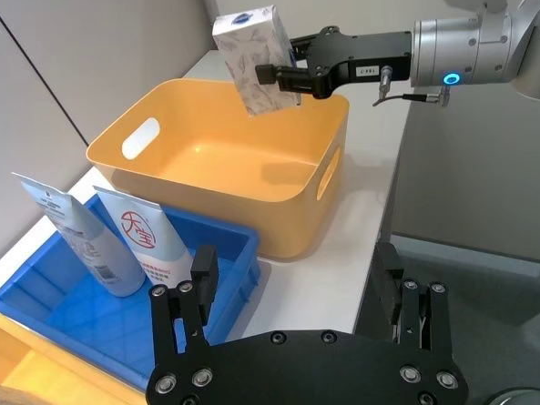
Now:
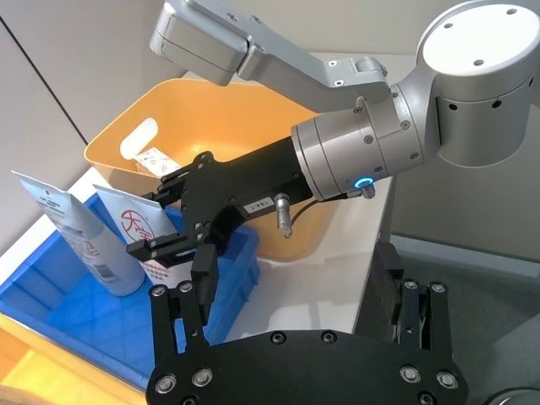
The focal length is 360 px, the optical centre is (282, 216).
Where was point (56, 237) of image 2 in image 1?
[57, 239]
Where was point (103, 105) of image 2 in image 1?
[103, 105]
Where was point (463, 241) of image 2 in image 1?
[463, 241]
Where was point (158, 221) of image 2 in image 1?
[159, 222]
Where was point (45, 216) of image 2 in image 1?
[45, 217]
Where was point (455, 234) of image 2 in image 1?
[456, 234]
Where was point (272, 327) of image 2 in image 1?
[272, 327]
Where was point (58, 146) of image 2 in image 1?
[59, 147]
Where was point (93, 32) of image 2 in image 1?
[93, 33]
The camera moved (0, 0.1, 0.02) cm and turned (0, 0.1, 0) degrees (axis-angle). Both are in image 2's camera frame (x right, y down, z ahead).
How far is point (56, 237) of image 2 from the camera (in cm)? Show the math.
Same point in image 1: (57, 239)
Lens distortion: small
Corrected for the turn = (57, 239) rotated by (0, -0.1, 0) degrees = (56, 239)
Disparity in y = 239 - 237 = 2 px, too small to triangulate
Depth by eye ≈ 41.8 cm
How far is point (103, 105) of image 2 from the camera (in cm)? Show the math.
Same point in image 1: (103, 105)
Lens distortion: small
Corrected for the turn = (103, 105) rotated by (0, -0.1, 0) degrees = (102, 105)
Disparity in x = 102 - 103 = -1 px, too small to triangulate
Depth by eye ≈ 64.5 cm
